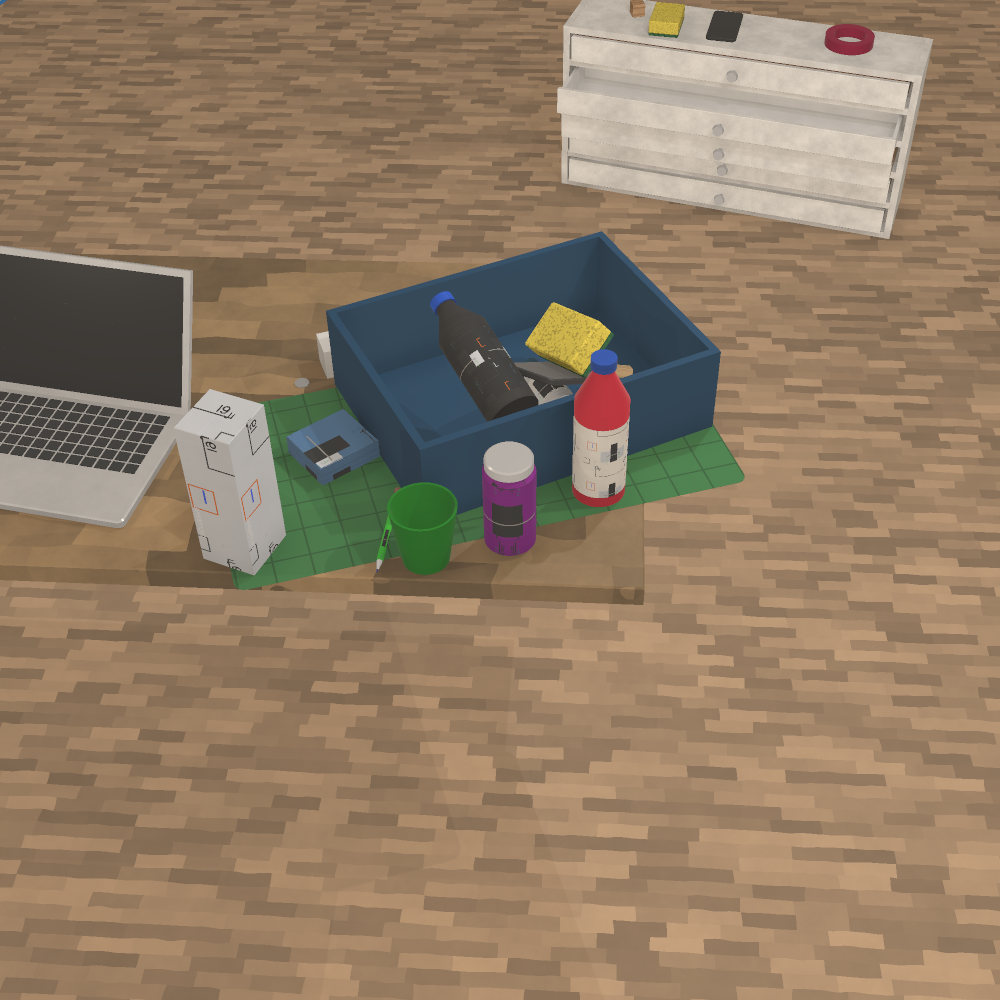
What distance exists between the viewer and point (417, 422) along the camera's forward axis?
1.808m

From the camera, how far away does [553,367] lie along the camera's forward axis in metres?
1.777

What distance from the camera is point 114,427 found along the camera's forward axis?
1796mm

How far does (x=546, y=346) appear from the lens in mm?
1782

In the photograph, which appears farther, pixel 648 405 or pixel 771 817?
pixel 771 817

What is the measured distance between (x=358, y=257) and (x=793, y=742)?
1711 millimetres

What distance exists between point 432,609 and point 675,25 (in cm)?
160.5

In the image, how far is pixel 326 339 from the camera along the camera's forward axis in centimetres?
187.2

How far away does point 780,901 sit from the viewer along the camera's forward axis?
7.144ft

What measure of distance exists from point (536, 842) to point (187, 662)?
28.82 inches

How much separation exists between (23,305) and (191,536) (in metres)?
0.413

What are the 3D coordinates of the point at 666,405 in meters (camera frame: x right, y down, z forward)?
(0.205, -0.116, 1.732)

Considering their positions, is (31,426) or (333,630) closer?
(31,426)

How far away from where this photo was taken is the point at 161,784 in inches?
92.68

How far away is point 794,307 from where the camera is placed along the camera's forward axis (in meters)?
3.301

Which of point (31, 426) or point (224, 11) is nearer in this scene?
point (31, 426)

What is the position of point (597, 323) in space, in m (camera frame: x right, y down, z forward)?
(0.121, -0.218, 1.740)
